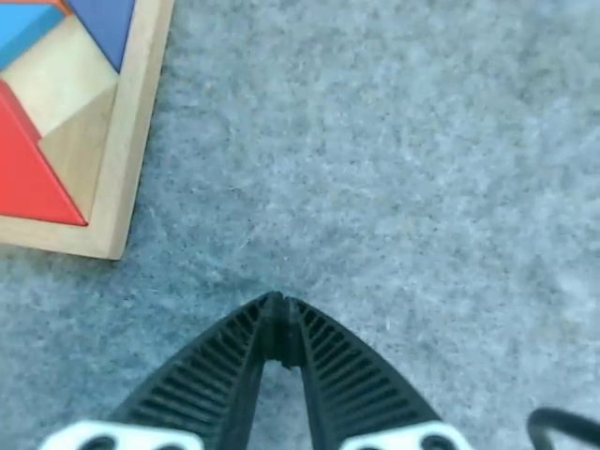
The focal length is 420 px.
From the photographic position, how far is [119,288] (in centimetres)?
14.3

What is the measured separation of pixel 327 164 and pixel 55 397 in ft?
0.391

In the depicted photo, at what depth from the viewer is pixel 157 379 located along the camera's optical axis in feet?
0.290

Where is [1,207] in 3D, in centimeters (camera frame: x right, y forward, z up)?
(-10.4, 14.2, 0.6)

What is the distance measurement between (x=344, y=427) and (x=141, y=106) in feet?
0.390

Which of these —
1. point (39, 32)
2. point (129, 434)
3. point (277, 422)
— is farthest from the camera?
point (39, 32)

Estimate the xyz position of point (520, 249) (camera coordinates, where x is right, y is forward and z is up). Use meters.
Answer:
(0.065, 0.131, -0.008)

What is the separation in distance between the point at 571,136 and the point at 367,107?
0.211 feet

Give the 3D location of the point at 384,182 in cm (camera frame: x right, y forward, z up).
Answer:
(2.4, 13.8, 1.4)

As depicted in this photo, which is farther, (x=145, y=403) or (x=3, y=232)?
(x=3, y=232)

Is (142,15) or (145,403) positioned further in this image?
(142,15)

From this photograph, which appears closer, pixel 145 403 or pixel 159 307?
pixel 145 403

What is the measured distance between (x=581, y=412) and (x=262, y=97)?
0.458 feet

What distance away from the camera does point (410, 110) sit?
0.140 metres

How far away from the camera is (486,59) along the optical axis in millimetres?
139

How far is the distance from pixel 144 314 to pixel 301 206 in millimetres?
63

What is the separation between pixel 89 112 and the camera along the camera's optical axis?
0.144 meters

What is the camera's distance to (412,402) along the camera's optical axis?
3.32 inches

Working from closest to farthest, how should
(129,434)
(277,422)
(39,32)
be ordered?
(129,434)
(277,422)
(39,32)

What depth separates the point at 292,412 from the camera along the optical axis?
0.433ft

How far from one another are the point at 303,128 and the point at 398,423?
0.096 m

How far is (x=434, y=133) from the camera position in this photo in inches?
5.44

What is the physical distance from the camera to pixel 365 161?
0.458 ft
